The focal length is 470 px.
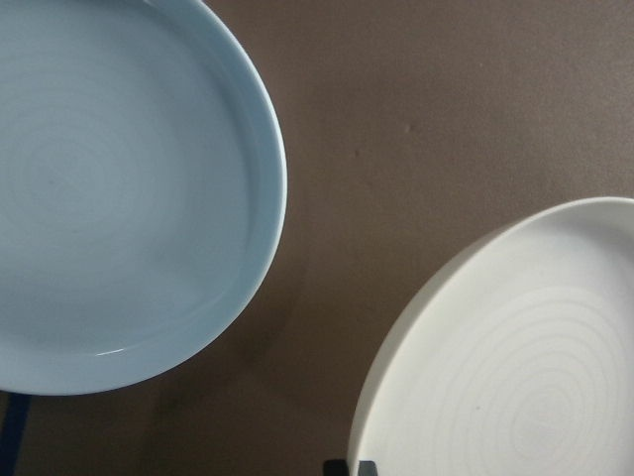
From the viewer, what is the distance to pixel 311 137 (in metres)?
0.214

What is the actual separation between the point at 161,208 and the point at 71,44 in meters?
0.072

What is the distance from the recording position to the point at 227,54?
183 mm

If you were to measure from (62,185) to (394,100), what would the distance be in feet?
0.491

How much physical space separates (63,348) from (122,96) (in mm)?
108

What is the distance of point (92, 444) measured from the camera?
22.2cm

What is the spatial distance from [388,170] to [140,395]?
6.30 inches

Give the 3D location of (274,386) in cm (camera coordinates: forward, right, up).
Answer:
(23.3, -2.1, -7.0)

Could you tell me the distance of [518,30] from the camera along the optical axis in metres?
0.220

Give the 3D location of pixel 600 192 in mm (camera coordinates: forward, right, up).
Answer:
(244, 149, 28)

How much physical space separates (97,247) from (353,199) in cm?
11.6

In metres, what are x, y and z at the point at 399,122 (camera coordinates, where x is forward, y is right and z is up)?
(0.220, 0.039, 0.058)

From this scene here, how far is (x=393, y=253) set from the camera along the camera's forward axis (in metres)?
0.231

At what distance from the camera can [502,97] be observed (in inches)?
8.87

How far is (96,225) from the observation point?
198 millimetres

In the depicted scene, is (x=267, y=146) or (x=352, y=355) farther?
(x=352, y=355)

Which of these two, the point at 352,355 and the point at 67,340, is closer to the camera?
the point at 67,340

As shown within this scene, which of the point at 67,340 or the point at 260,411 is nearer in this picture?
the point at 67,340

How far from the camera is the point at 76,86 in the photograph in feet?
0.613

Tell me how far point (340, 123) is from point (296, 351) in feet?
0.368

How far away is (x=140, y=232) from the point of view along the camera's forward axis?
202 mm
